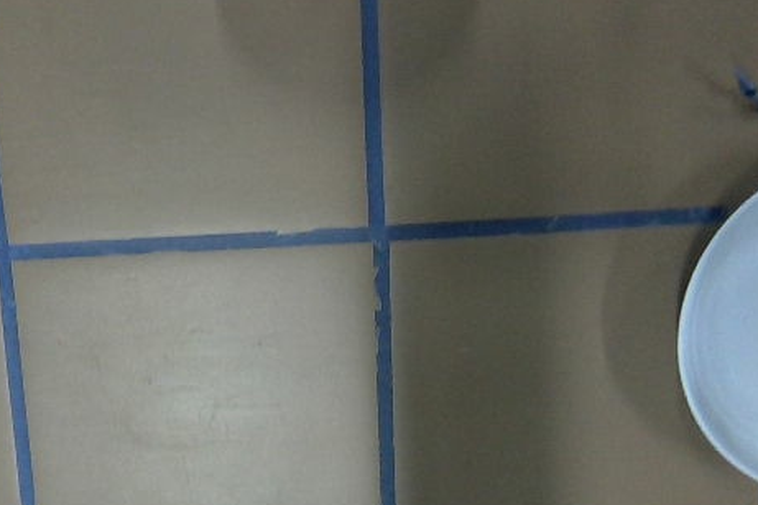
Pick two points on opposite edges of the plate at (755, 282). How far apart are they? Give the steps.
Actual size: about 16.0 cm
Opposite edges: (748, 201), (748, 474)
Size in the image = 474 - 201 = 273 px
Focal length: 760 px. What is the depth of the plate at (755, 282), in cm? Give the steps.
Depth = focal length * actual size / size in the image = 760 * 16.0 / 273 = 44.5 cm
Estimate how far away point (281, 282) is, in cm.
47.6
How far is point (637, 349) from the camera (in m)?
0.470
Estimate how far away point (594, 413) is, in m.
0.478
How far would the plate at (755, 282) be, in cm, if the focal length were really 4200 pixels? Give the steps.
Depth = focal length * actual size / size in the image = 4200 * 16.0 / 273 = 246.2 cm
